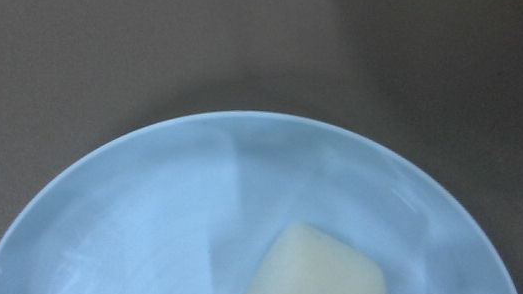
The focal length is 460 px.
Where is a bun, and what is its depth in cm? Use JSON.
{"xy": [312, 281], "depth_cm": 13.9}
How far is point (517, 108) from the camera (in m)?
0.161
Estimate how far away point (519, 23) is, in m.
0.159
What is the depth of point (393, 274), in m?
0.161
